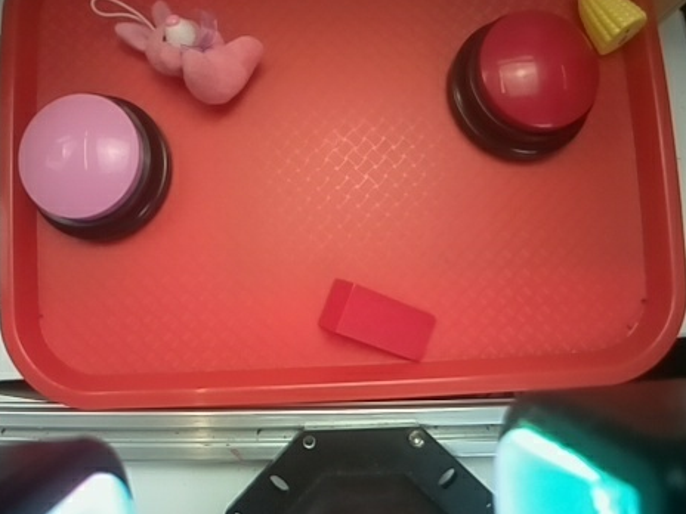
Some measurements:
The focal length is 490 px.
What's the range from the camera to the red tray located at 317,380? -> 280mm
More than 600mm between the camera and the red wedge block located at 377,319? -> No
Estimate the camera's range to the pink button located at 86,157. -> 260mm
how far is it the red tray located at 317,380 to the spot at 19,52 -> 270mm
Distance, the red-domed button located at 530,76 to the red wedge block located at 377,319? -> 163mm
how far is the pink button located at 86,157 from the pink plush bunny located at 204,56 in real life -> 85mm
